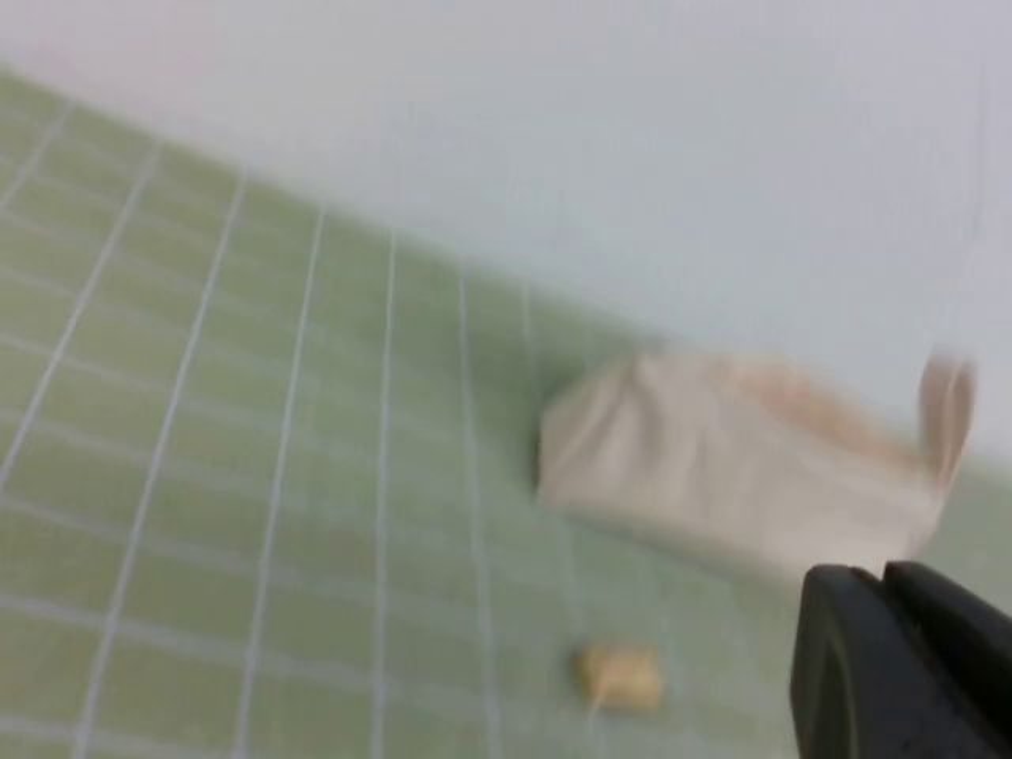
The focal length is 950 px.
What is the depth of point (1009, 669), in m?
0.09
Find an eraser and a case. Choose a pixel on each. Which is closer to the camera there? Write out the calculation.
Eraser: at (622, 679), depth ~ 40.2 cm
Case: at (728, 457), depth ~ 44.7 cm
Comparison: 40.2 < 44.7
Closer to the camera: eraser
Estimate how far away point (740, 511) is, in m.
0.46
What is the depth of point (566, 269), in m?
0.65
